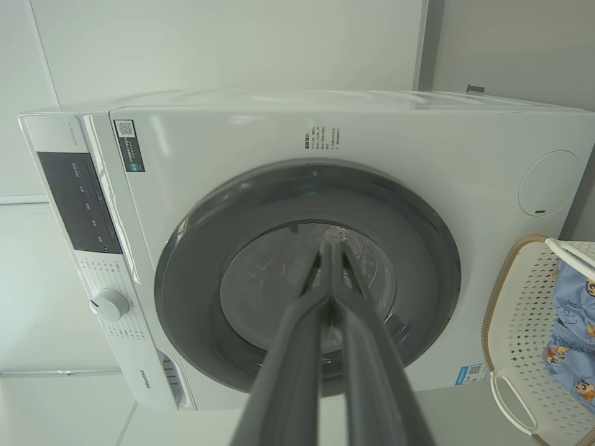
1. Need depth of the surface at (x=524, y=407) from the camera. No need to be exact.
42 centimetres.
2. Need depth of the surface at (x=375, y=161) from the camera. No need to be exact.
40 centimetres.
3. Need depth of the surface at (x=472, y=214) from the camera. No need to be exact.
44 centimetres.
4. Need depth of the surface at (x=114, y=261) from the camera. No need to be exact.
45 centimetres.
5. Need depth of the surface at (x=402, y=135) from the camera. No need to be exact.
39 centimetres.
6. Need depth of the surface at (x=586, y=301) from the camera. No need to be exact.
37 centimetres.
